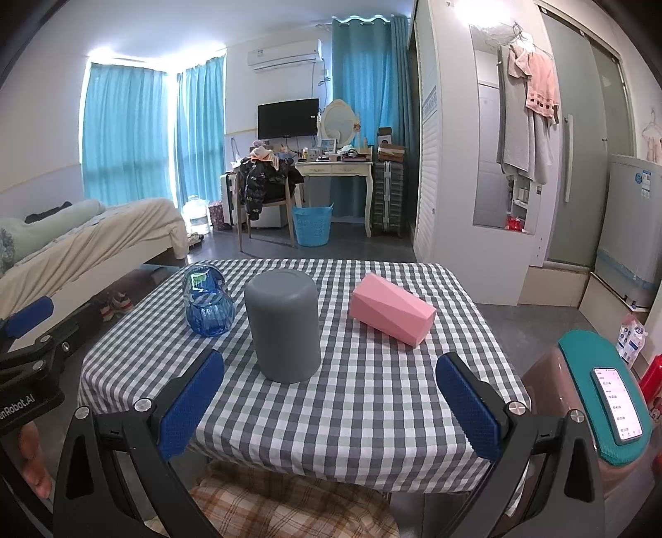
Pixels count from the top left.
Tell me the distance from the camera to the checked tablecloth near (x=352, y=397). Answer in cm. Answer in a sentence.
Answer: That's 23.1 cm.
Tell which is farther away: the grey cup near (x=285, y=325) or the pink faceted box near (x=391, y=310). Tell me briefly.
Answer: Farther: the pink faceted box
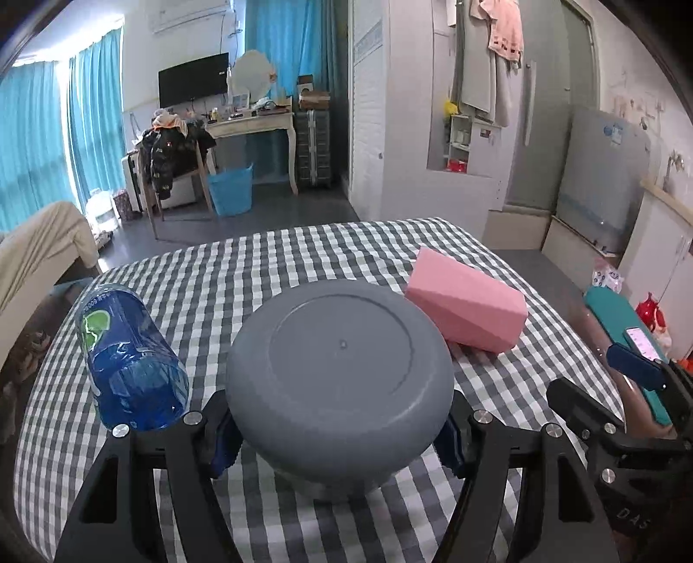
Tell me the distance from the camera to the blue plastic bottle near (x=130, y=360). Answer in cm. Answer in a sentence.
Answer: That's 10.9 cm.
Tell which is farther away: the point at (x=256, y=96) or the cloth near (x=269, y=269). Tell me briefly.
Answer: Farther: the point at (x=256, y=96)
